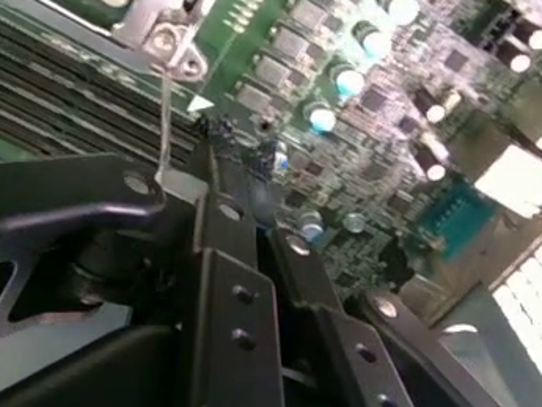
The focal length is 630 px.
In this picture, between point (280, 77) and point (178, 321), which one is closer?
point (178, 321)

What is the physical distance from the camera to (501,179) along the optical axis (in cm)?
20.1

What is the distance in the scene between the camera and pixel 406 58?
0.684 feet

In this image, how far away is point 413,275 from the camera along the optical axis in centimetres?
22.2

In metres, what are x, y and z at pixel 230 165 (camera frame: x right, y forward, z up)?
(-0.010, 0.146, 0.009)

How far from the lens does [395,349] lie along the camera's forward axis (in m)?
0.111

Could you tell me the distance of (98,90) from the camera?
7.88 inches

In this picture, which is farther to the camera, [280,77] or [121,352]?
[280,77]

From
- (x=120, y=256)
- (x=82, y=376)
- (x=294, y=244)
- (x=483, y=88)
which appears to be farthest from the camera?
(x=483, y=88)

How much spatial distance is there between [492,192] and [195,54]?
0.101m

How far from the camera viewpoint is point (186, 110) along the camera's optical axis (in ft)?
0.685

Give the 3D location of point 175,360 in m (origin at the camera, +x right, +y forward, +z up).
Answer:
(-0.013, 0.082, -0.021)

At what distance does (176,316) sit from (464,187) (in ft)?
0.532

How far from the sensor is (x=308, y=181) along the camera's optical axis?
0.227 meters

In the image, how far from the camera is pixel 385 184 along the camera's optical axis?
0.231 meters

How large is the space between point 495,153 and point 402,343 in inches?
4.25

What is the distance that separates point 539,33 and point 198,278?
5.95 inches

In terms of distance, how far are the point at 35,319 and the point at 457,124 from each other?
0.542 ft

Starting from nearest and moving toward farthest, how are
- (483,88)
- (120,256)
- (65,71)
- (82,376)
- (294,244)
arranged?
1. (82,376)
2. (120,256)
3. (294,244)
4. (65,71)
5. (483,88)

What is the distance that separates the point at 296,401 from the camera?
8.8cm

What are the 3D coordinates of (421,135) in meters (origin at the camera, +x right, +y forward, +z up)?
(0.051, 0.223, 0.023)

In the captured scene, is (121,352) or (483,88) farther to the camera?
(483,88)

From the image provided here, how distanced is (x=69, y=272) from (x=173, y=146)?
11.4 centimetres
